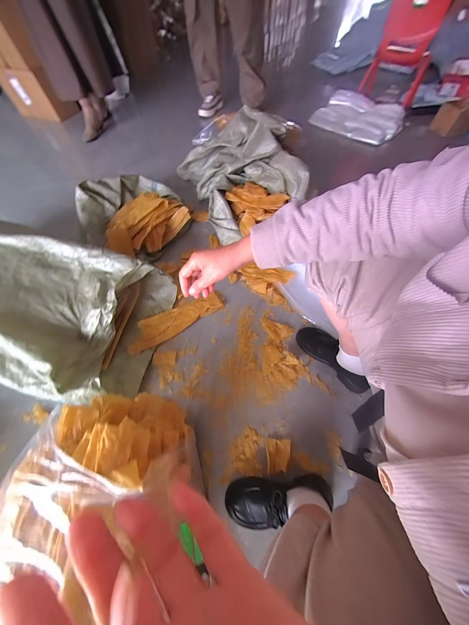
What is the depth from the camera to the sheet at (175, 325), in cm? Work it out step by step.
Edge pixels: (129, 347), (223, 300)
Physical size across the line of sight ≈ 37.6 cm
Apparent size = √((223 − 129)² + (347 − 300)²) = 105 px
Focal length ≈ 210 px
Distance from the camera = focal length × physical size / apparent size = 210 × 37.6 / 105 = 75.2 cm
